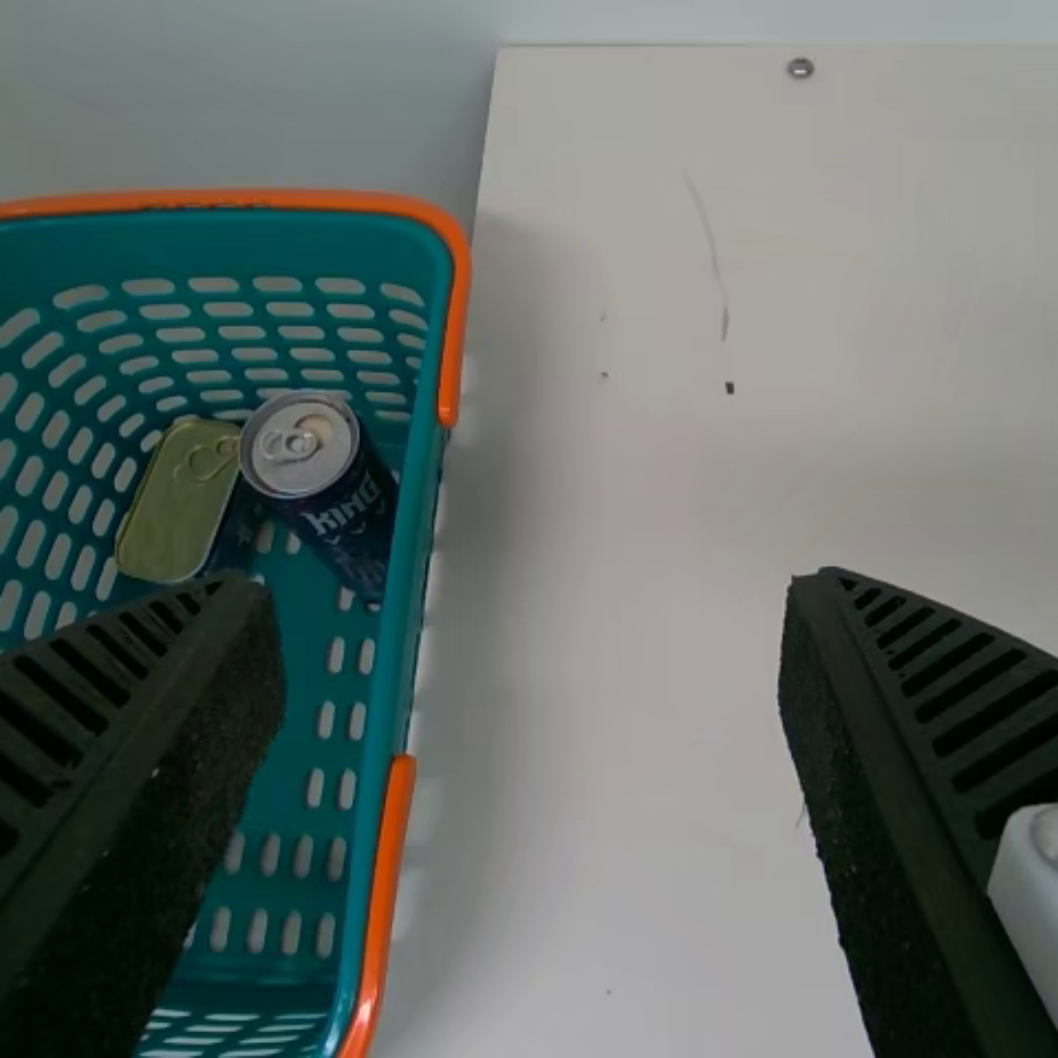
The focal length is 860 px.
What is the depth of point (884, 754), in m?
0.084
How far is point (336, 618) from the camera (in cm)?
50.8
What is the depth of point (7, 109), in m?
0.532
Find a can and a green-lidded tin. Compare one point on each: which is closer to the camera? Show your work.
Can: pixel (305, 446), depth ~ 37.7 cm
Green-lidded tin: pixel (179, 505), depth ~ 48.9 cm
Depths: 37.7 < 48.9
Closer to the camera: can
